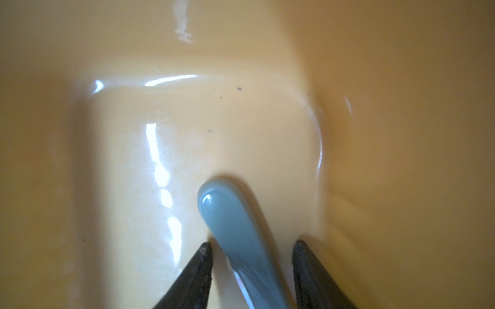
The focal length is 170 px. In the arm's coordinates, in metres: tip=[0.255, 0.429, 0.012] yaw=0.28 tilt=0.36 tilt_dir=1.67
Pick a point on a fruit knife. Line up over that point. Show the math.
Fruit knife: pixel (236, 233)
Spot straight below the gripper: (249, 252)
Gap right in the picture: about -0.007 m
Gap up in the picture: about 0.011 m
Picture right, in the arm's axes = (cos(yaw), sin(yaw)) = (cos(0.28), sin(0.28)) = (0.961, 0.276)
Picture up, in the arm's axes = (-sin(yaw), cos(yaw)) = (-0.276, 0.961)
Move = gap right * picture right + gap up * picture up = -0.007 * (0.961, 0.276) + 0.011 * (-0.276, 0.961) = (-0.010, 0.009) m
Goal = tip + move = (0.255, 0.429) + (-0.010, 0.009) = (0.245, 0.438) m
Length of the move = sqrt((-0.010)^2 + 0.009^2) = 0.013 m
Lined up already (within 0.02 m)? 0.013 < 0.02, so yes
